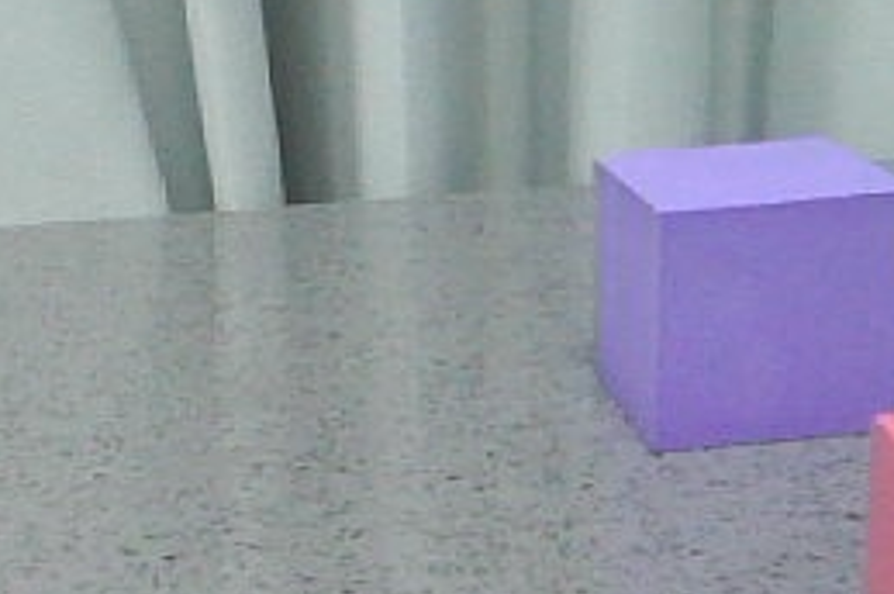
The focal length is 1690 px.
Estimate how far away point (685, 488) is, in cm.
38.6
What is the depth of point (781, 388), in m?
0.40
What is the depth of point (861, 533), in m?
0.36
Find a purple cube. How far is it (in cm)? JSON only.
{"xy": [757, 264], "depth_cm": 38.9}
